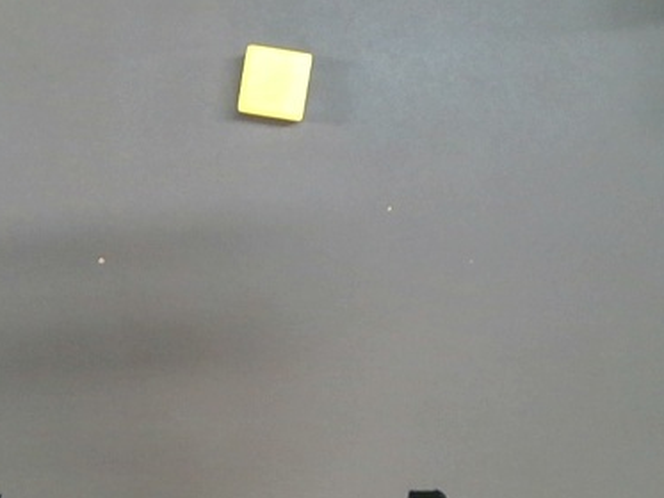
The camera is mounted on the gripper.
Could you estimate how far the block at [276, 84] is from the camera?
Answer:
about 20.7 inches
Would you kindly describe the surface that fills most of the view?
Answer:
A plain, flat grey surface
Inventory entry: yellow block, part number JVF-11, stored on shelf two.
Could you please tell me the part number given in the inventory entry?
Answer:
The part number is JVF-11.
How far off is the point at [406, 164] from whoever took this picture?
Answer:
about 22.5 inches
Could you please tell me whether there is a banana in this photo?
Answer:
No, there isn't.
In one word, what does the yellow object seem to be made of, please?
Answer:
Plastic
